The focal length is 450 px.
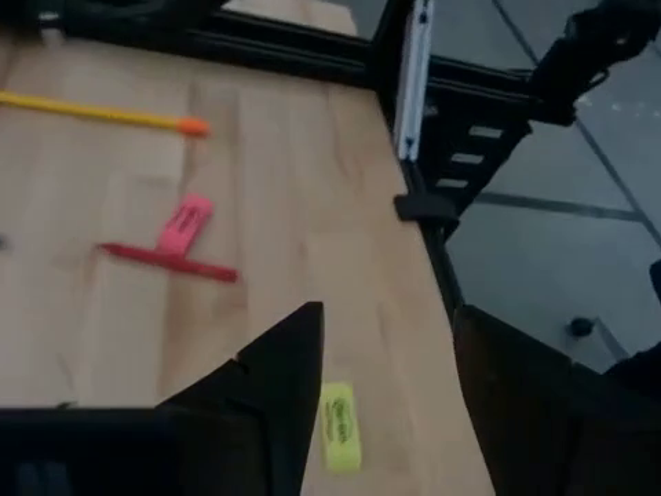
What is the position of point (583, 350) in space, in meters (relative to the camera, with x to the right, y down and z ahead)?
(0.861, 0.349, 1.460)

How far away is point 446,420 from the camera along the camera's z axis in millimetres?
289

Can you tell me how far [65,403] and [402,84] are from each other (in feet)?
1.262

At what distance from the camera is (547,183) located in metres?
2.019

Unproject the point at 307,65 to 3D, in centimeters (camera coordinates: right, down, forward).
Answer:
(-2.3, -19.3, 47.5)

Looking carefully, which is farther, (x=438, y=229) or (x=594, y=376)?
(x=438, y=229)

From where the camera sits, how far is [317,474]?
250mm

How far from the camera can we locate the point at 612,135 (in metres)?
2.517

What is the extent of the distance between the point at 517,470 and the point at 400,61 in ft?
1.516

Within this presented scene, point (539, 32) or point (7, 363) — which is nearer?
point (7, 363)

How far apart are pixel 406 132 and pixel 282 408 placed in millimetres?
412

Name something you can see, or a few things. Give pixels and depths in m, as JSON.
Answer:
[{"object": "yellow eraser", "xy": [340, 427], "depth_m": 0.267}]

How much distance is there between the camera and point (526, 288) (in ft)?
5.143

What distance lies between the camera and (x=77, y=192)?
0.320 metres

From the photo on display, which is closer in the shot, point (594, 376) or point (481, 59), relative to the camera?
point (594, 376)

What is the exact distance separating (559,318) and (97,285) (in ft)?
5.181

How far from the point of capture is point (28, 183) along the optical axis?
313 mm

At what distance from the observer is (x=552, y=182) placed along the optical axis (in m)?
2.038
